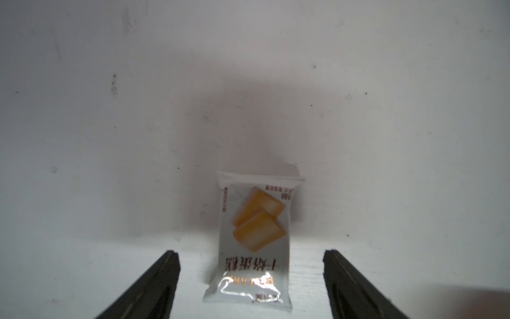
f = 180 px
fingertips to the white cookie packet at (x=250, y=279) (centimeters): 1.6
